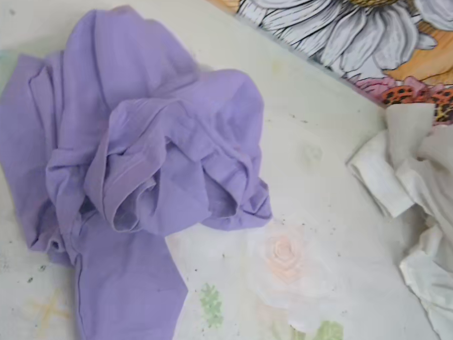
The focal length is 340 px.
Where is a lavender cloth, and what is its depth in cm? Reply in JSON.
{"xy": [128, 135], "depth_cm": 25.7}
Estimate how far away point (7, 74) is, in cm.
31.2
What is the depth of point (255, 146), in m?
0.35
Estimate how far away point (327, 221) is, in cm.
42.3
